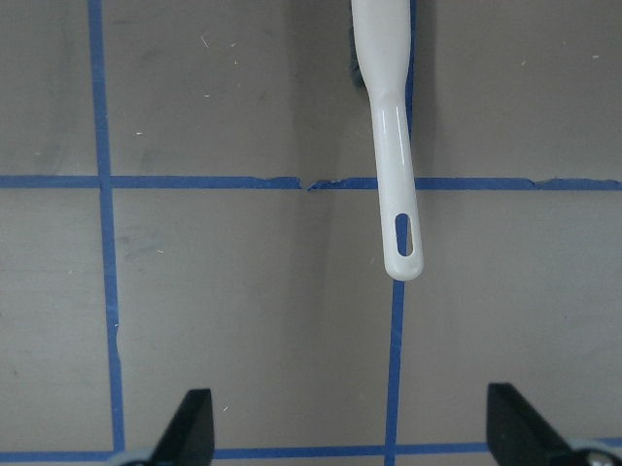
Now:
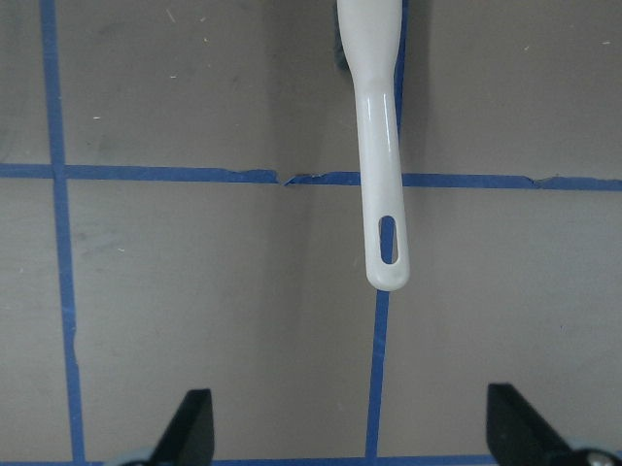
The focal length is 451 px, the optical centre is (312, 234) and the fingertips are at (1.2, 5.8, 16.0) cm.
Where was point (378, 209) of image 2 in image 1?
[394, 207]
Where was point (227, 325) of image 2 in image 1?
[256, 320]
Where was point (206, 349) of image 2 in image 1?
[237, 343]
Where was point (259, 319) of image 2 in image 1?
[284, 315]
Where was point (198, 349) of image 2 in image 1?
[230, 343]
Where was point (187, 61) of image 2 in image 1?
[218, 82]
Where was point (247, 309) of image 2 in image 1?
[273, 305]
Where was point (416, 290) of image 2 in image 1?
[429, 286]
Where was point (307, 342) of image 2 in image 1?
[329, 335]
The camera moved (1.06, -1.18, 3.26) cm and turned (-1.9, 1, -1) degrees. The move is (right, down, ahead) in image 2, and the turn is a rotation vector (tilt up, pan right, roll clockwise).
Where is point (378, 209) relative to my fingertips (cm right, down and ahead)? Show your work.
In image 1: (394, 207)
Lens distortion: small
With the camera's turn undone = (394, 207) rotated by (1.9, -1, 1) degrees = (387, 193)
Disparity in y = 193 - 209 = -16 px
Pixels from centre = 193 - 234 = -41 px
Depth = (focal length · move down - pixels from centre · move ahead) / disparity = (451 · (-1.18) - (-41) · 3.26) / (-16) = (-532.18 - (-133.66)) / (-16) = -398.52 / (-16) = 24.9 cm
Right of the camera = (x - centre x) · depth / focal length = (378 - 312) · 24.9 / 451 = 3.6 cm
Down from the camera = (y - centre y) · depth / focal length = (209 - 234) · 24.9 / 451 = -1.4 cm
From the fingertips = (right, down, depth) - fingertips = (3.6, -1.4, 24.9) - (1.2, 5.8, 16.0) = (2.4, -7.2, 8.9) cm
Between the fingers? no
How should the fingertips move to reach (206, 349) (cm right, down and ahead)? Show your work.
In image 1: (237, 343)
Lens distortion: small
With the camera's turn undone = (237, 343) rotated by (1.9, -1, 1) degrees = (228, 326)
Disparity in y = 326 - 349 = -23 px
Pixels from centre = 326 - 234 = 92 px
Depth = (focal length · move down - pixels from centre · move ahead) / disparity = (451 · (-1.18) - 92 · 3.26) / (-23) = (-532.18 - 299.92) / (-23) = -832.1 / (-23) = 36.2 cm
Right of the camera = (x - centre x) · depth / focal length = (206 - 312) · 36.2 / 451 = -8.5 cm
Down from the camera = (y - centre y) · depth / focal length = (349 - 234) · 36.2 / 451 = 9.2 cm
From the fingertips = (right, down, depth) - fingertips = (-8.5, 9.2, 36.2) - (1.2, 5.8, 16.0) = (-9.7, 3.4, 20.2) cm
Between the fingers? no
